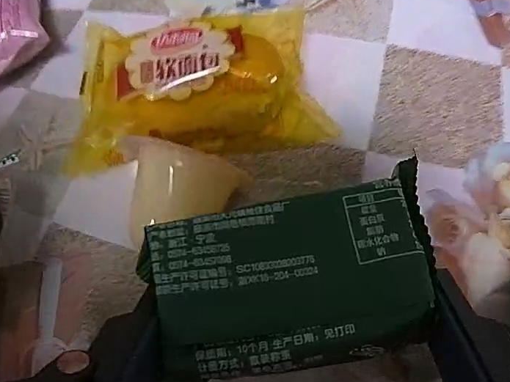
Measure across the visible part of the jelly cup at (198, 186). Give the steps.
Real size ≈ 3.9 cm
Edge pixels: (132, 192), (243, 183)
Apparent size = √((243 − 132)² + (192 − 183)²) = 111 px
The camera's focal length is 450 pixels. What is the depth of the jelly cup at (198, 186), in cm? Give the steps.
Distance = focal length × real size / apparent size = 450 × 3.9 / 111 = 15.8 cm
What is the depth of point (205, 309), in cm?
9.7
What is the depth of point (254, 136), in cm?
18.4
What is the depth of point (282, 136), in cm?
18.8
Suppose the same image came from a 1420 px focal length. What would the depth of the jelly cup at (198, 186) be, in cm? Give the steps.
Distance = focal length × real size / apparent size = 1420 × 3.9 / 111 = 49.9 cm
